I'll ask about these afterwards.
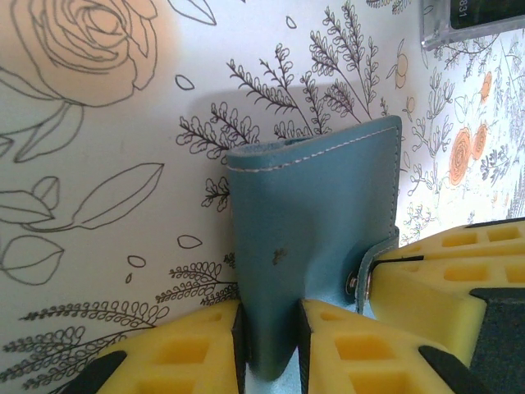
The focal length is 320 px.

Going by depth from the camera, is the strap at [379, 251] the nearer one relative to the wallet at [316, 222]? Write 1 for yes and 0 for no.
0

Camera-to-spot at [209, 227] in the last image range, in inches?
roughly 3.2 inches

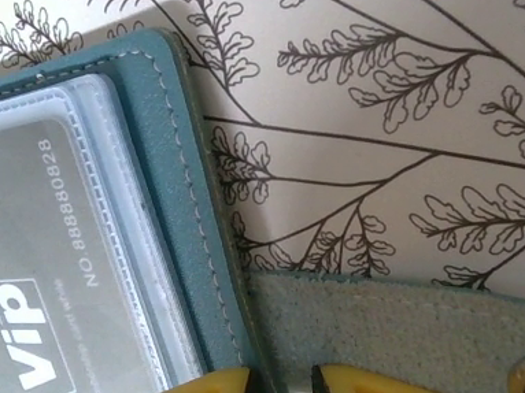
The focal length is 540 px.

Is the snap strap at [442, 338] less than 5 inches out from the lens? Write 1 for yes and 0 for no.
1

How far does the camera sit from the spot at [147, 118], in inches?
roughly 3.3 inches

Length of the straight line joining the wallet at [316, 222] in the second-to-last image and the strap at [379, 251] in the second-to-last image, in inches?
roughly 1.6 inches

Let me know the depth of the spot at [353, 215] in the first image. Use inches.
roughly 3.8 inches

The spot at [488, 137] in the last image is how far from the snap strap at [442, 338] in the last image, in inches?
roughly 1.2 inches

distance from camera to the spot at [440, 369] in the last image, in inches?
roughly 3.0 inches

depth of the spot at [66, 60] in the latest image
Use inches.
roughly 3.5 inches

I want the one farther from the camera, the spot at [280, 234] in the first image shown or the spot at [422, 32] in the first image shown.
the spot at [422, 32] in the first image shown

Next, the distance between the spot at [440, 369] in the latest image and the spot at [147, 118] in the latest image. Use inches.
roughly 2.3 inches

